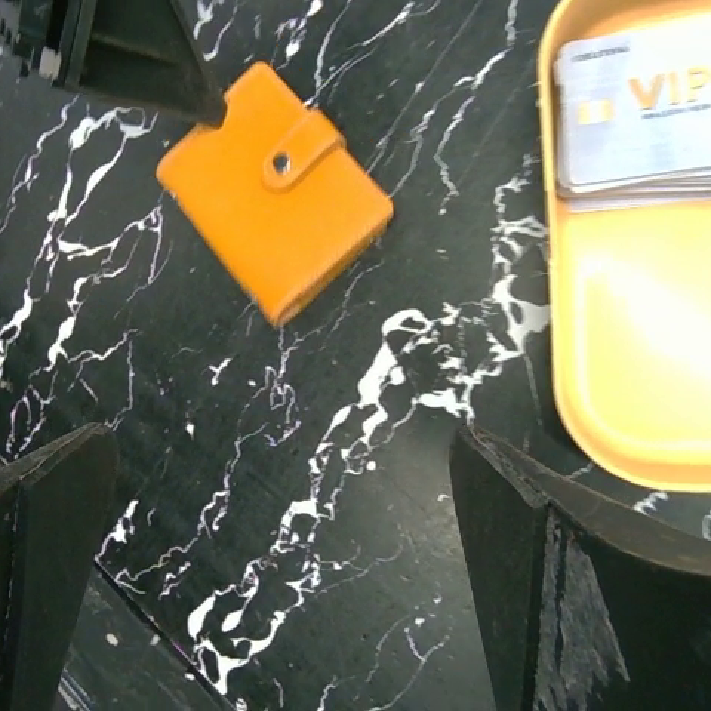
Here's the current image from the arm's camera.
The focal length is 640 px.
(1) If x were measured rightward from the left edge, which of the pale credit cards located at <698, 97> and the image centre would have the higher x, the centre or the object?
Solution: the object
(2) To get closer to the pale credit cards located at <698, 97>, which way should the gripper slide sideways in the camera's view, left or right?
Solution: right
